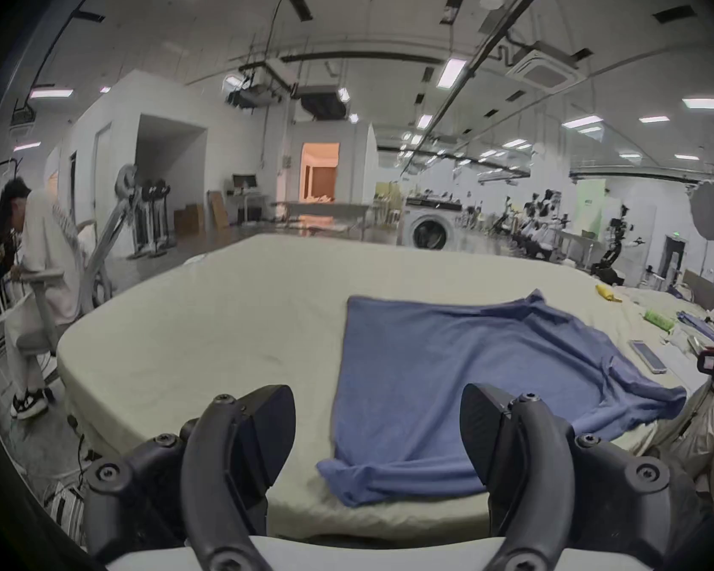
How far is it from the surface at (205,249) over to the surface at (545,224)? ~6.54 meters
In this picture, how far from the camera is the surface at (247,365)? I'd say 0.33 meters.
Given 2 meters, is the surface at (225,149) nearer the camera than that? no
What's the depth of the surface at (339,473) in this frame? That's 0.17 meters.
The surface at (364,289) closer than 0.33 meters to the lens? no
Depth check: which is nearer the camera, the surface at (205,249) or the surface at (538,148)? Pretty sure it's the surface at (205,249).
